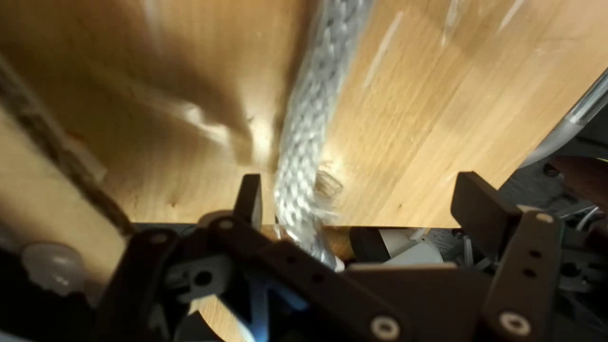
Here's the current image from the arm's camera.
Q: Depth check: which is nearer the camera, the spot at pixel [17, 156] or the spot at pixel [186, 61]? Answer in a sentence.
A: Pretty sure it's the spot at pixel [17, 156].
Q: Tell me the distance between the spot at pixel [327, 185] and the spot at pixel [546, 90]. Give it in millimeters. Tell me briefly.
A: Just about 118 mm.
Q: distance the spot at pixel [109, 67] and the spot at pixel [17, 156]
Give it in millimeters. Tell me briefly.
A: Roughly 54 mm.
